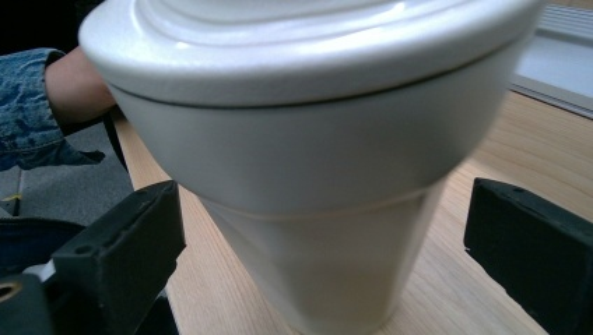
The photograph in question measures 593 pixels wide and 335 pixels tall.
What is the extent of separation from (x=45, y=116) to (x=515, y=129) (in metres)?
0.385

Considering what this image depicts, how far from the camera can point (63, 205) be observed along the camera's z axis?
3.499 ft

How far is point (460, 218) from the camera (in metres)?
0.172

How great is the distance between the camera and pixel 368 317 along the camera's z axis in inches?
5.16

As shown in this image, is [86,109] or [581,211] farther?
[86,109]

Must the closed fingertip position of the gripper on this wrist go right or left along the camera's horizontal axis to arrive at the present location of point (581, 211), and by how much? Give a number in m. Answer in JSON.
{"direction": "right", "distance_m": 0.147}

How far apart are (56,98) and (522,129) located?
38.6 cm

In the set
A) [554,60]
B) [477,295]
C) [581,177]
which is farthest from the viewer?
[554,60]

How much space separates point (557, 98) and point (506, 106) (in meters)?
0.035

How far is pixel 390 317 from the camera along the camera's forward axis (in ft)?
0.460

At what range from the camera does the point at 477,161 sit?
20.2cm

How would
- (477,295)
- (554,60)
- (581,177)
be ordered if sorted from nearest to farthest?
(477,295) → (581,177) → (554,60)

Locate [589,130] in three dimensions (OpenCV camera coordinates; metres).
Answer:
(0.202, -0.025, 0.208)

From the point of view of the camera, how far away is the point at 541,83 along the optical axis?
24.1 centimetres

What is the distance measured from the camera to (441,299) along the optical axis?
0.142 m

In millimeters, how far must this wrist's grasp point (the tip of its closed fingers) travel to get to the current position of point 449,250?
94

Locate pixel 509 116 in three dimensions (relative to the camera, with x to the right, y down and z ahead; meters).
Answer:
(0.163, -0.039, 0.231)

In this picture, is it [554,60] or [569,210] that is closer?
[569,210]

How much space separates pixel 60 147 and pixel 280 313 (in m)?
0.264

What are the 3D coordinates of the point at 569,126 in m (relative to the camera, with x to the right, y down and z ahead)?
(0.194, -0.029, 0.214)

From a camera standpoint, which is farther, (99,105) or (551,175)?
(99,105)

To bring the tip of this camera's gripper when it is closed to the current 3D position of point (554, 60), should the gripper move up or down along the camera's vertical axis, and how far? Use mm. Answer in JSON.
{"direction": "up", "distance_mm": 100}

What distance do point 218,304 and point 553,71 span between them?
0.309 metres

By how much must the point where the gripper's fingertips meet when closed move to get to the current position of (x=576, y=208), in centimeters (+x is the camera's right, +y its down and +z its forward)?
(14.6, 1.6, 5.4)

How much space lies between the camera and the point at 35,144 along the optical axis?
273 mm

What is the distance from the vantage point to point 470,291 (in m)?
0.143

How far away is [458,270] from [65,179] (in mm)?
1414
